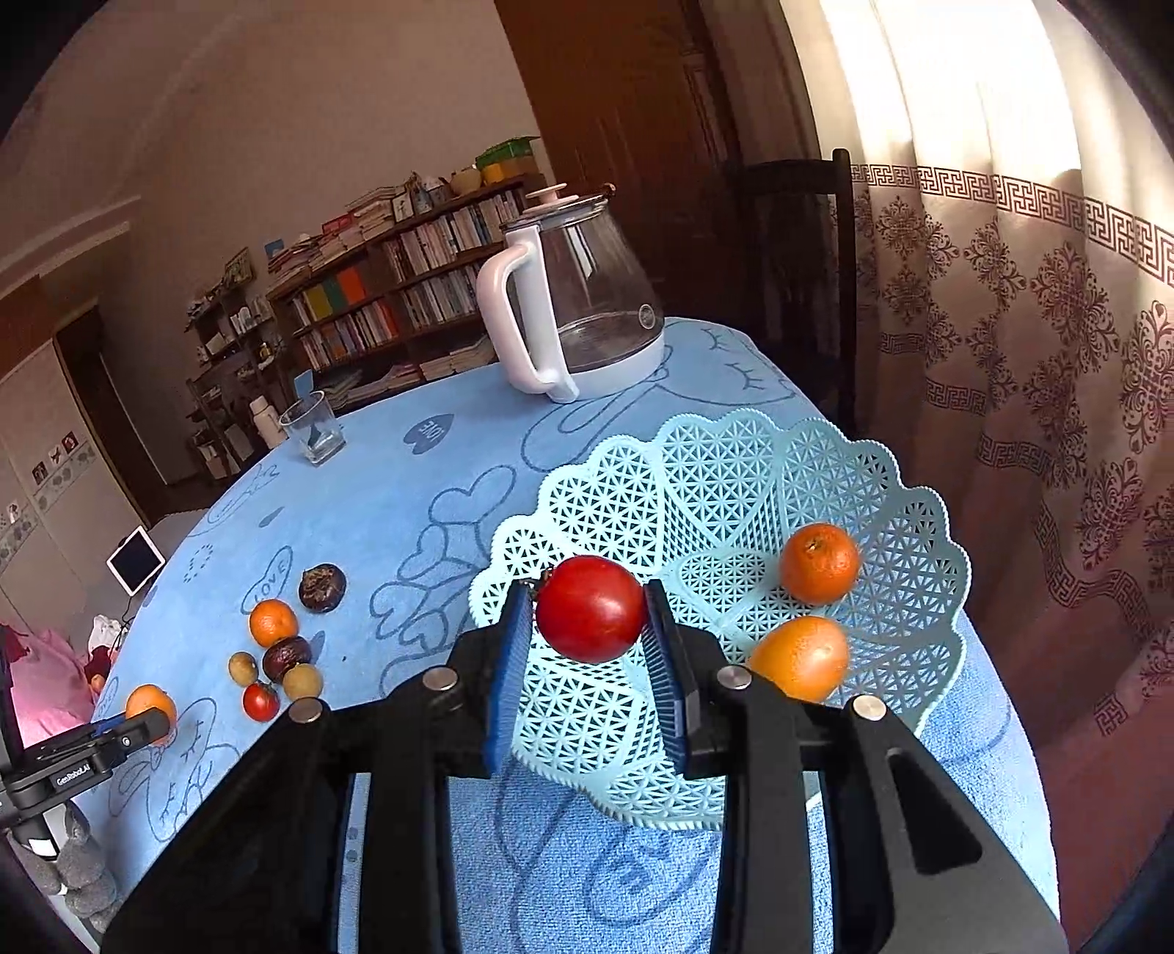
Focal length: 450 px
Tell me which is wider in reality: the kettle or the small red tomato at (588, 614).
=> kettle
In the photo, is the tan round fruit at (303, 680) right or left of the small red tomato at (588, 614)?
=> left
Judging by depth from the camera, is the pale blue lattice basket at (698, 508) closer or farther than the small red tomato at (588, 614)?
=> farther
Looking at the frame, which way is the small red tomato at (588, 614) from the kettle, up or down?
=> down
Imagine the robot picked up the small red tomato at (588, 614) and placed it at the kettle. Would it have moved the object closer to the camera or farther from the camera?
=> farther
